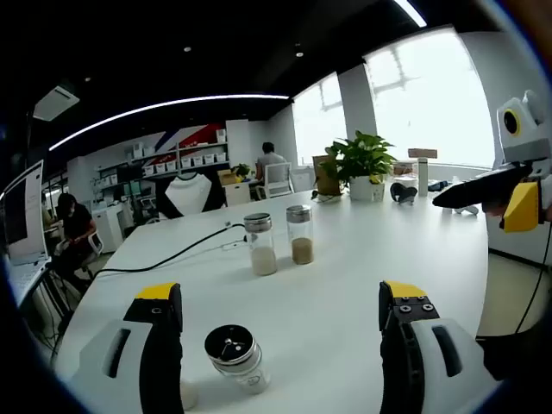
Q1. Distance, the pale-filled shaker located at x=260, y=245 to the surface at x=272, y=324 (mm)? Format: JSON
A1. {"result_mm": 156}

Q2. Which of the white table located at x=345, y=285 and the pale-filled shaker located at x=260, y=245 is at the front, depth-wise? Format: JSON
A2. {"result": "white table"}

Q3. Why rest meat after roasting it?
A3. Resting lets the juices settle so the meat stays moist when cut.

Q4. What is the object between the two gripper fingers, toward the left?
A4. A small clear jar with a dark, shiny top.

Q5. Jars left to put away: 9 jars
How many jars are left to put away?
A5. There are 9 jars left to put away.

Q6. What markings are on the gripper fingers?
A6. The gripper fingers are black and light grey with yellow tips.

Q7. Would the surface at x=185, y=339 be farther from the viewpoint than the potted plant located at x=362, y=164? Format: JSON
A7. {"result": false}

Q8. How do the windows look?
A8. Very bright and overexposed.

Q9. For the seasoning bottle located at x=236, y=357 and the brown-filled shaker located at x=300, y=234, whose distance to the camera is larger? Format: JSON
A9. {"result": "brown-filled shaker"}

